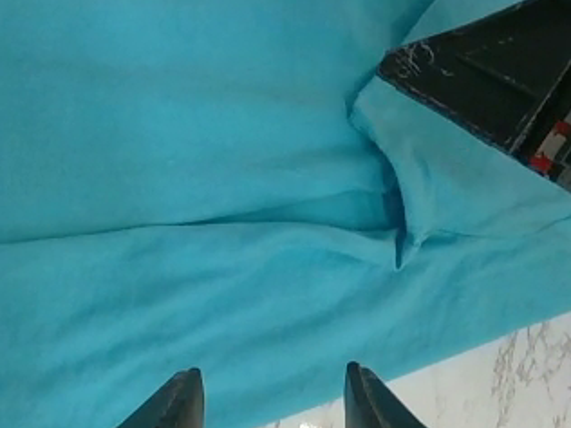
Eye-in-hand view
The camera is separated from point column 208, row 360 by 0.32 m.
The camera is separated from point column 35, row 17 by 0.28 m.
The camera is separated from point column 6, row 336 by 0.27 m.
The camera is separated from point column 299, row 409 by 0.35 m.
The camera is separated from point column 452, row 4 by 0.41 m.
The camera is separated from point column 105, row 76 by 0.30 m.
